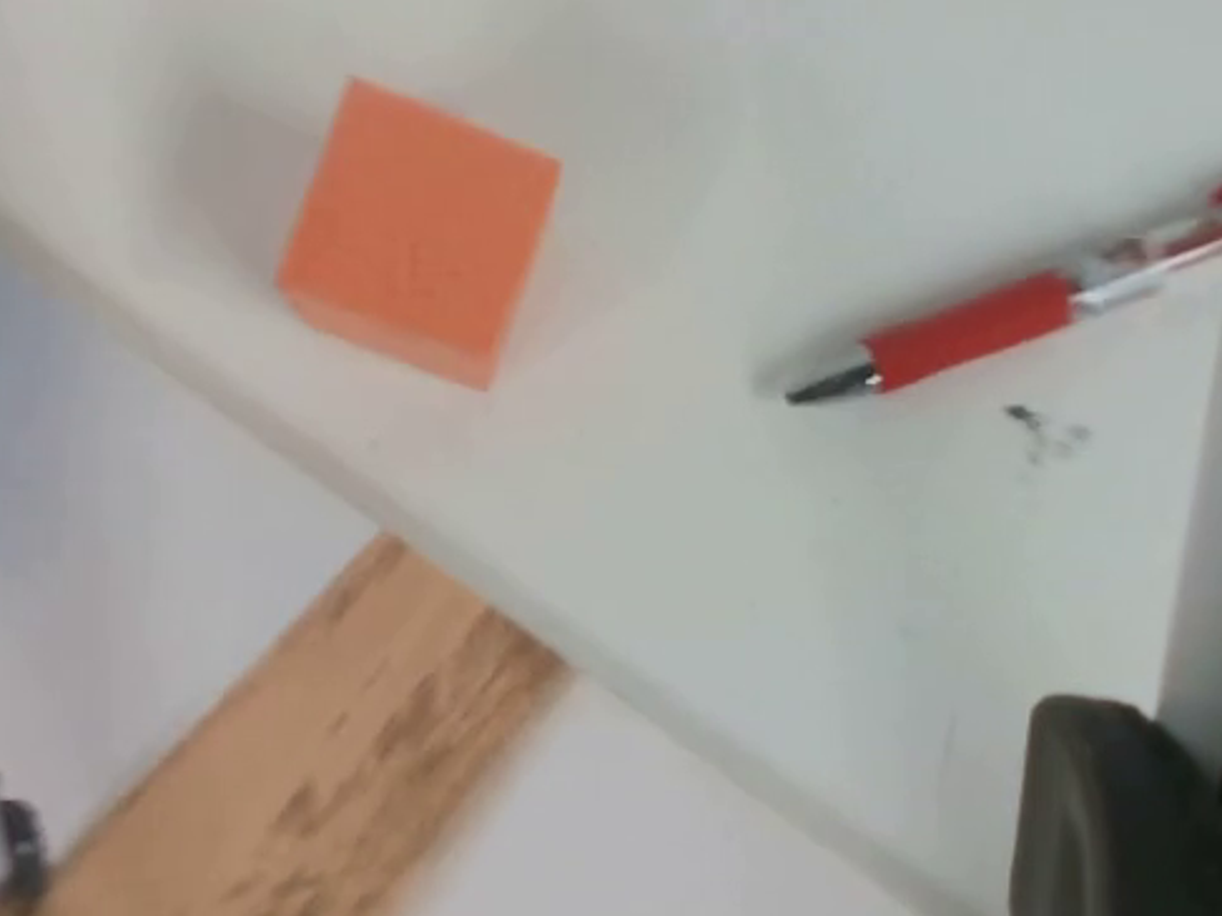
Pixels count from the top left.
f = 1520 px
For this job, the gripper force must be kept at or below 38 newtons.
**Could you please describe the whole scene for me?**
An orange cube and a red pen with a silver clip and a dark tip lie on a pale tabletop, with a small dark mark near the pen. Beyond the table's edge there are pale areas and a brown strip with a wood-like grain. Part of a dark object, probably the gripper, shows in the lower right corner.

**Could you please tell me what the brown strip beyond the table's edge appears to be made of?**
Wood, or a wood-look material.

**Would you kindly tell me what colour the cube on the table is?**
The cube is orange.

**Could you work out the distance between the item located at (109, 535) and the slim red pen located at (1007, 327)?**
0.165 metres

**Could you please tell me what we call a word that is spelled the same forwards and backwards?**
A word that reads the same forwards and backwards is called a palindrome.

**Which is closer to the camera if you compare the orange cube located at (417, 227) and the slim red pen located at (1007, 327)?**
the orange cube

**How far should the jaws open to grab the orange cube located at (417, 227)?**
0.037 metres

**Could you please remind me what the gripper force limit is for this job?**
The gripper force limit for this job is 38 newtons.

